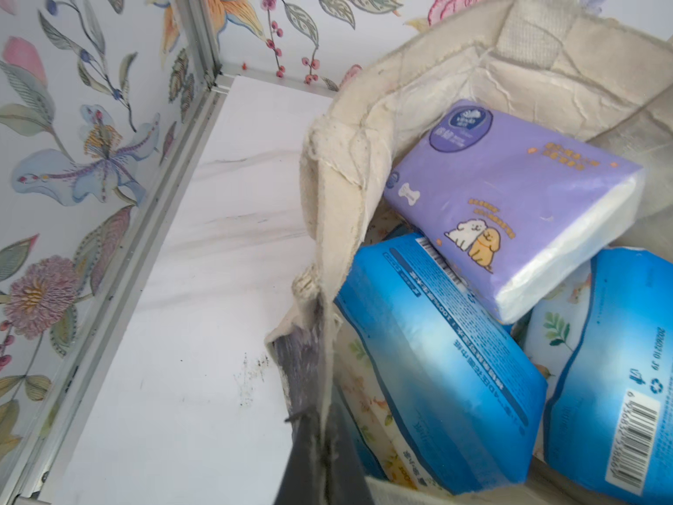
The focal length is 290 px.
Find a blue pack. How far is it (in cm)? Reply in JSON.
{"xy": [636, 334], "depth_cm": 14.9}
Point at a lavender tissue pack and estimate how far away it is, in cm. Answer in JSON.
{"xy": [519, 199], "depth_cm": 15.1}
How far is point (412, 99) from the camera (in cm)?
18.0
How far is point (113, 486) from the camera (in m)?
0.311
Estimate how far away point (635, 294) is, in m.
0.156
